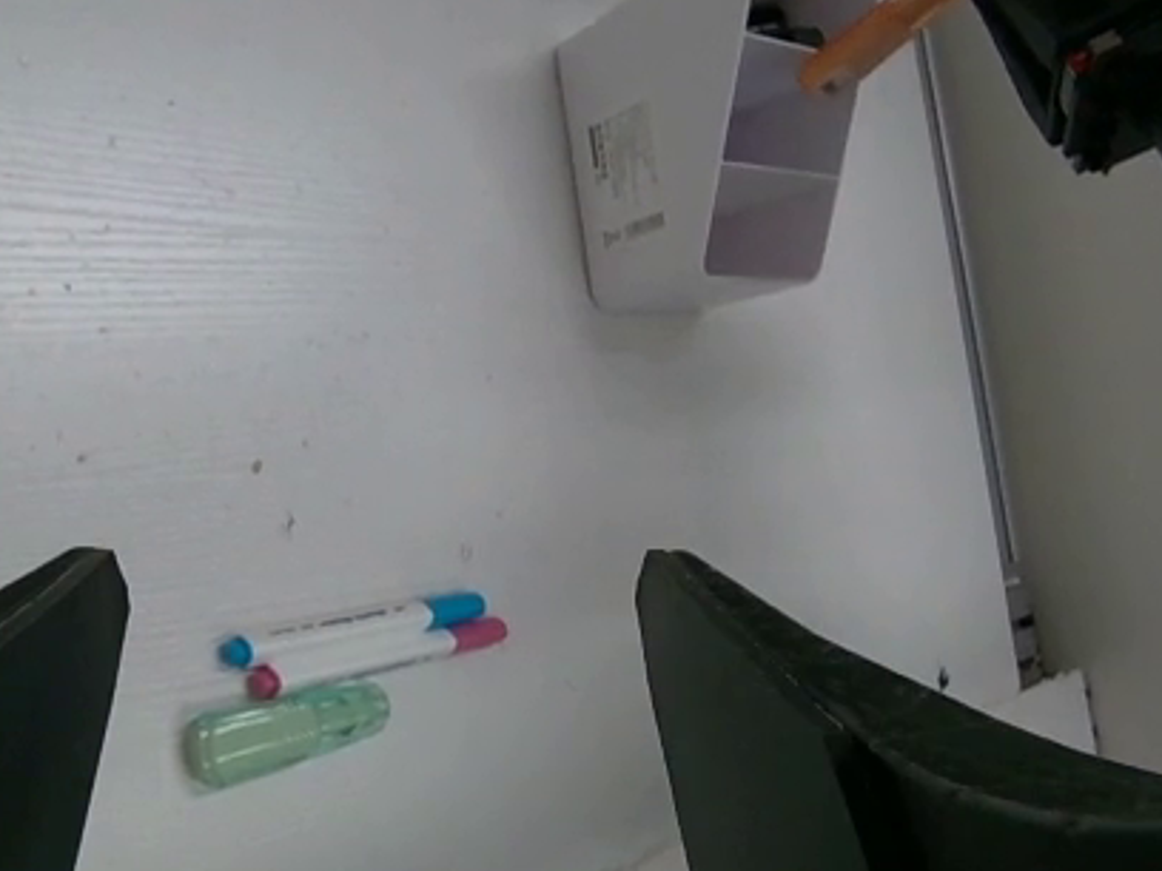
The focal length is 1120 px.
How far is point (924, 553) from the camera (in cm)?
71.3
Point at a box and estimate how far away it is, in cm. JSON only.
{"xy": [707, 163], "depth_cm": 49.1}
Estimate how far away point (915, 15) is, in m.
0.472
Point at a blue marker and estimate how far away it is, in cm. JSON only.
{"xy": [428, 613], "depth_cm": 47.0}
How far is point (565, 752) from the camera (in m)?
0.515
